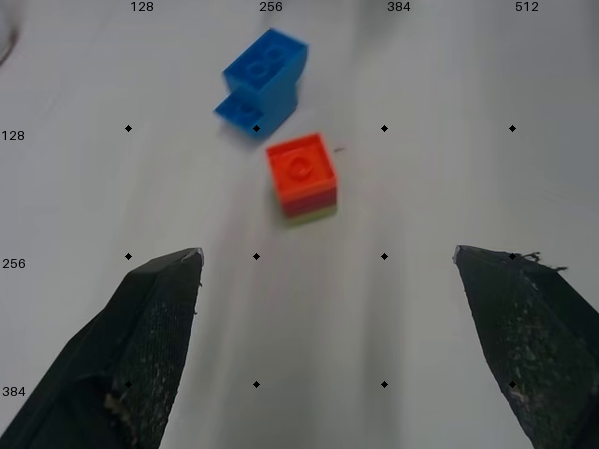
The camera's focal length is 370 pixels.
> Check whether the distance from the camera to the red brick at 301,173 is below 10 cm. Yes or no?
no
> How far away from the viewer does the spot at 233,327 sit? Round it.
20 cm
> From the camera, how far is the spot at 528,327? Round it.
7 cm
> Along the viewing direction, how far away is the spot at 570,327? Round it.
6 cm
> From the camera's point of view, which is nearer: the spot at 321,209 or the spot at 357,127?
the spot at 321,209
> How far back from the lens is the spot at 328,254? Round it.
21 cm
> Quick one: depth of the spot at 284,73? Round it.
21 cm
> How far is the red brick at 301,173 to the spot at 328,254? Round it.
5 cm
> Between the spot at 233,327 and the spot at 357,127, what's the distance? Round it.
14 cm
